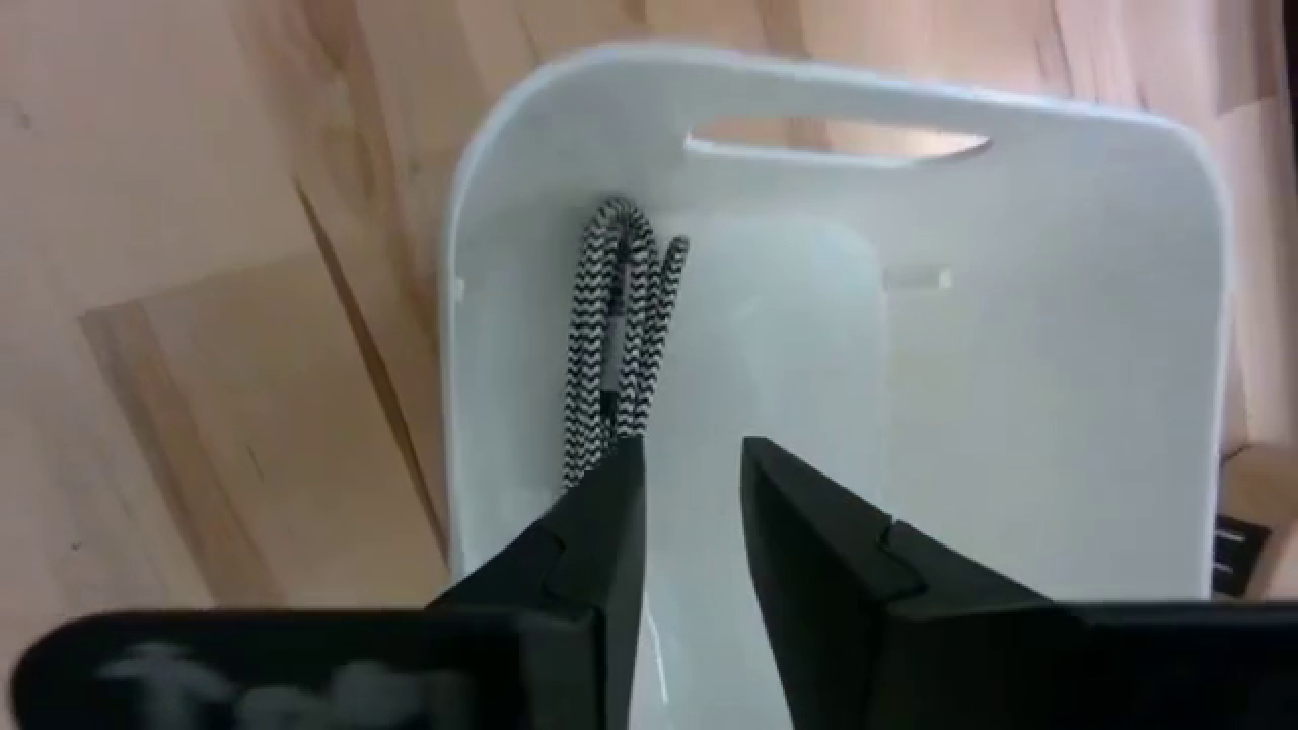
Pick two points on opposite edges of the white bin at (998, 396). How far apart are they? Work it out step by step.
Physical size ≈ 14.9 cm
Opposite edges: (445, 380), (1218, 402)
Apparent size = √((1218 − 445)² + (402 − 380)²) = 773 px
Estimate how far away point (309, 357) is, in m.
0.135
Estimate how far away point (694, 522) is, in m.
0.168
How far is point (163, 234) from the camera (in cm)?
12.4
